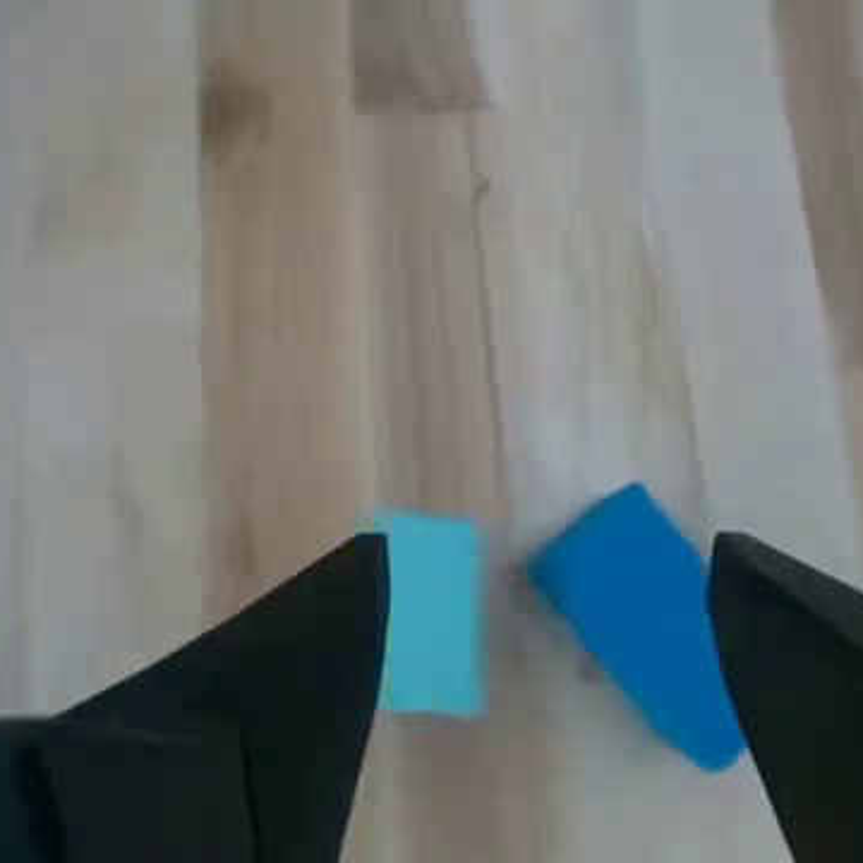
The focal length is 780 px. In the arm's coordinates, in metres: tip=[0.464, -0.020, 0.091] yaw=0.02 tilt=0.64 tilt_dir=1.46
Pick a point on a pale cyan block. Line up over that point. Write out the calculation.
Pale cyan block: pixel (430, 614)
Spot straight below the gripper: (482, 608)
Offset right in the picture ≈ -0.015 m
Offset up in the picture ≈ -0.003 m
Picture right, in the arm's axes = (cos(yaw), sin(yaw)) = (cos(0.02), sin(0.02)) = (1.000, 0.020)
Picture up, in the arm's axes = (-sin(yaw), cos(yaw)) = (-0.020, 1.000)
Move = offset right * picture right + offset up * picture up = -0.015 * (1.000, 0.020) + (-0.003) * (-0.020, 1.000) = (-0.015, -0.003) m
New position = tip + move = (0.464, -0.020) + (-0.015, -0.003) = (0.449, -0.023) m
Length of the move = sqrt((-0.015)^2 + (-0.003)^2) = 0.015 m
Lined up before moving (within 0.02 m)? 0.015 < 0.02, so yes
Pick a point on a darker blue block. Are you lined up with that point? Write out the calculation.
Darker blue block: pixel (646, 617)
Spot straight below the gripper: (482, 608)
Offset right in the picture ≈ 0.034 m
Offset up in the picture ≈ -0.003 m
Picture right, in the arm's axes = (cos(yaw), sin(yaw)) = (cos(0.02), sin(0.02)) = (1.000, 0.020)
Picture up, in the arm's axes = (-sin(yaw), cos(yaw)) = (-0.020, 1.000)
Move = offset right * picture right + offset up * picture up = 0.034 * (1.000, 0.020) + (-0.003) * (-0.020, 1.000) = (0.034, -0.002) m
New position = tip + move = (0.464, -0.020) + (0.034, -0.002) = (0.498, -0.022) m
Length of the move = sqrt(0.034^2 + (-0.002)^2) = 0.034 m
Lined up (within 0.02 m)? 0.034 >= 0.02, so no
